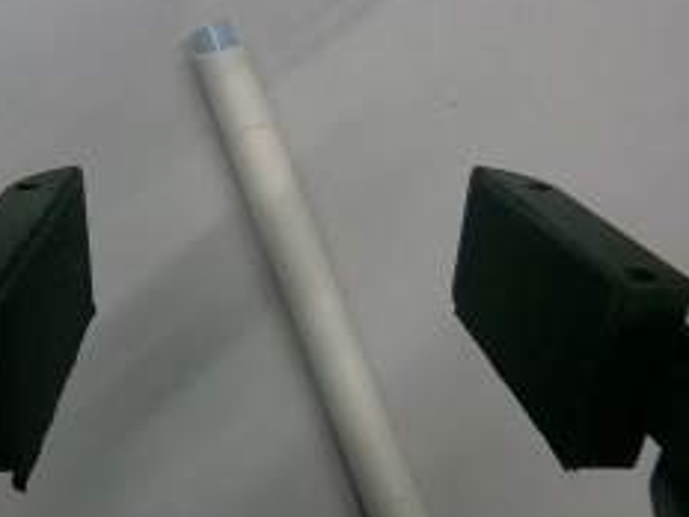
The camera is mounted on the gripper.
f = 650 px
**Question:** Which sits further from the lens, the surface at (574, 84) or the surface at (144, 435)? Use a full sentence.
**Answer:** Between the surface at (144, 435) and the surface at (574, 84), the one lying at greater depth is the surface at (574, 84).

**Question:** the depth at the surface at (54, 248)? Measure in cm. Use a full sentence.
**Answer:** Looking through the camera, the surface at (54, 248) is about 8.6 centimeters away.

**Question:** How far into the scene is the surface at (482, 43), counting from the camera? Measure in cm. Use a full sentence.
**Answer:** The surface at (482, 43) has a depth from the camera of 18.2 centimeters.

